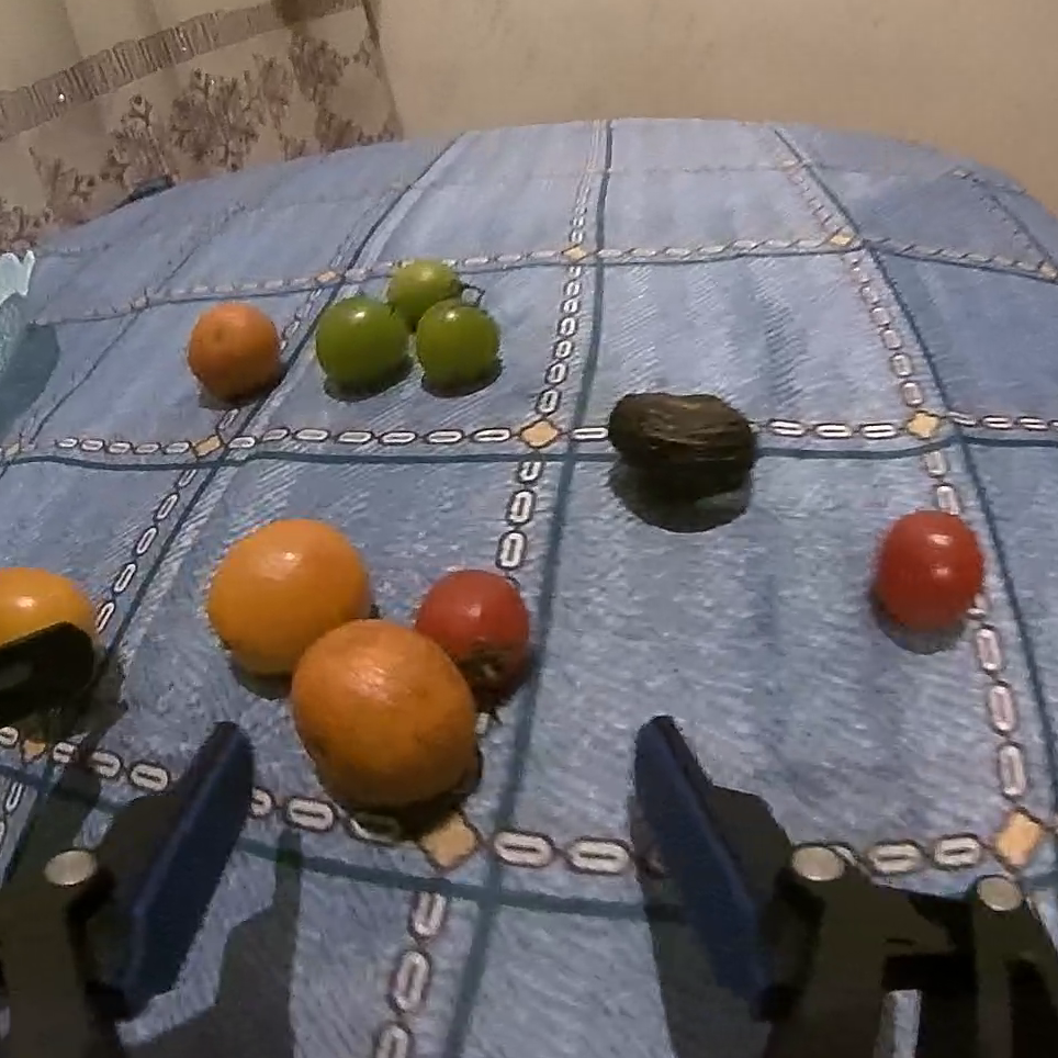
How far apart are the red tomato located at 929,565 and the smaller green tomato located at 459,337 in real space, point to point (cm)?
Approx. 16.2 cm.
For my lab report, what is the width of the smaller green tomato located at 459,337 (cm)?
Approx. 2.9 cm.
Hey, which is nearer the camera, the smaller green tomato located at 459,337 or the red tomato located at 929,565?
The red tomato.
